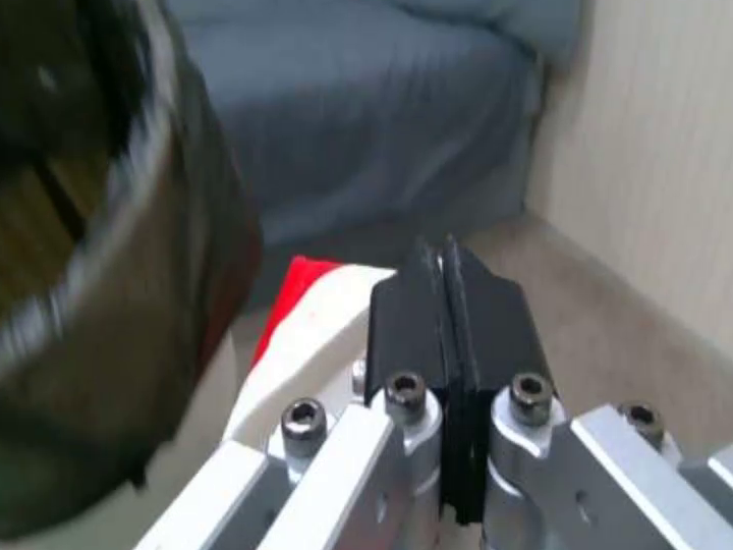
Query: Where along the depth axis is point 495,215, counting from the camera? Use inches. Return JSON.
Result: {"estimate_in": 39.0}
Query: distance camera point 325,58
Use inches. Return JSON.
Result: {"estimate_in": 29.8}
Query: Estimate the distance between the camera and point 491,154. Use inches. Return JSON.
Result: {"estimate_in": 34.5}
Query: Is point 277,16 less than 60 inches away from where the picture was taken? Return JSON.
Result: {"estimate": true}
Query: What depth does the camera see point 583,5 at? Use inches. Return JSON.
Result: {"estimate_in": 31.6}
Query: What's the spatial distance between point 727,403 and point 325,58? Use inches. Return JSON.
Result: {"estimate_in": 26.9}
